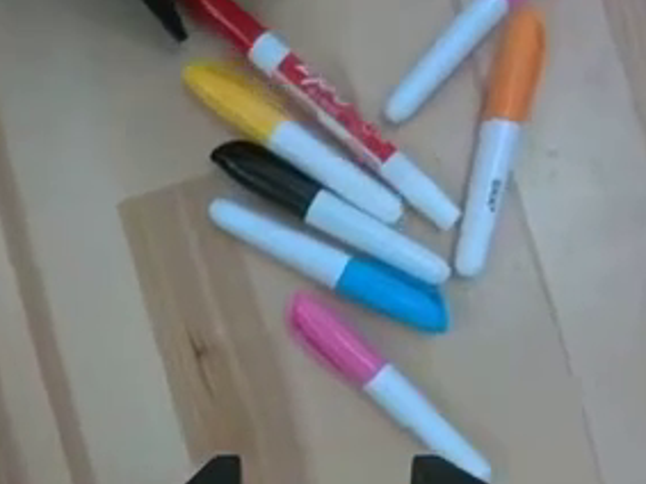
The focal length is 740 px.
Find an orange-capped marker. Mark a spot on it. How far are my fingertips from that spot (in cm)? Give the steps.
Where the fingertips would meet: pixel (326, 480), depth ≈ 10.9 cm
Orange-capped marker: pixel (523, 44), depth ≈ 23.9 cm
Forward = object depth - fingertip depth = 23.9 - 10.9 = 13.0 cm
Right of the fingertips ≈ 7.7 cm
Down from the fingertips ≈ -11.9 cm
Total distance = sqrt(forward^2 + right^2 + down^2) = sqrt(13.0^2 + 7.7^2 + (-11.9)^2) = 19.2 cm
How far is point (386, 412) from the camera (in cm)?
25.4
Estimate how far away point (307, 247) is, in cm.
24.6
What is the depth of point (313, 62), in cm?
25.6
